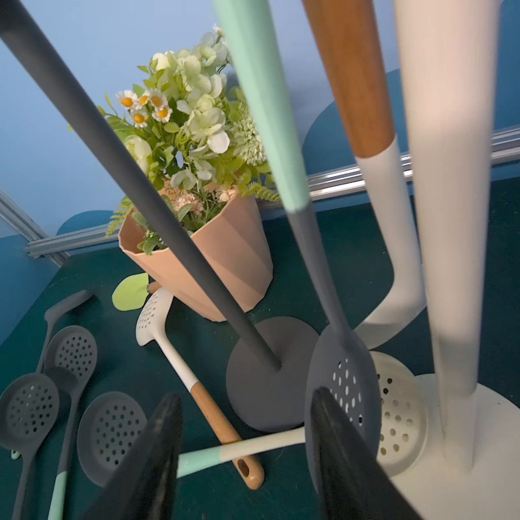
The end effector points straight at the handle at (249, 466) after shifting 1.1 centimeters right and 24.2 centimeters down.
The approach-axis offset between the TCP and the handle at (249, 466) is 11.2 centimeters.
